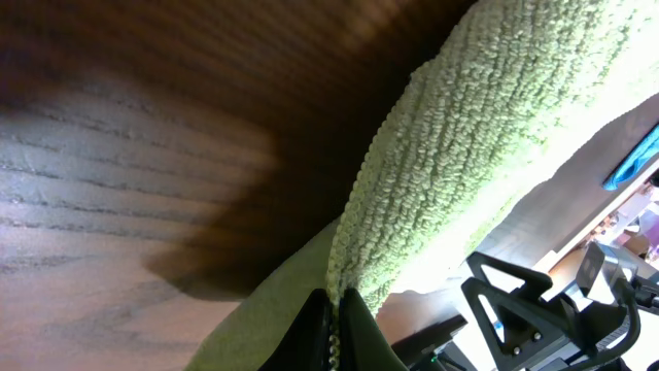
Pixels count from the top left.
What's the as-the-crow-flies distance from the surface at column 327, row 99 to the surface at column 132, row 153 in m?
About 0.055 m

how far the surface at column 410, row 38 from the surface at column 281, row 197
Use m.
About 0.068 m

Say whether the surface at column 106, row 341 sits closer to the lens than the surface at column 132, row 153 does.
No

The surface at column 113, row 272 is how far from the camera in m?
About 0.100 m

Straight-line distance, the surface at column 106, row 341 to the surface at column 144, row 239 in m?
About 0.052 m

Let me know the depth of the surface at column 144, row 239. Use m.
About 0.098 m

